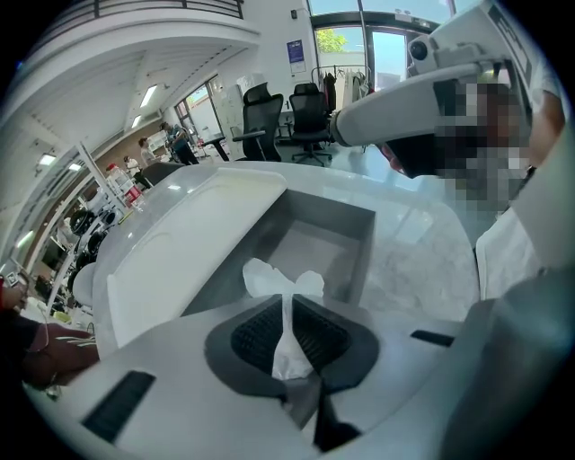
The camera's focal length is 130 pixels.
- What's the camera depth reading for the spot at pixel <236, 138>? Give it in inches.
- 28.8 inches
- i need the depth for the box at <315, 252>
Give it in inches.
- 6.6 inches
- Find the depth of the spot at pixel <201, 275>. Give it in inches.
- 3.9 inches
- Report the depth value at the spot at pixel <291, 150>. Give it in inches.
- 98.4 inches
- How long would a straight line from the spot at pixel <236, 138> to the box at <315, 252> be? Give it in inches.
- 35.2 inches
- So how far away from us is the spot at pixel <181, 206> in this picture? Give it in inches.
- 6.6 inches
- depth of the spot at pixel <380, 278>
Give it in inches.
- 5.6 inches
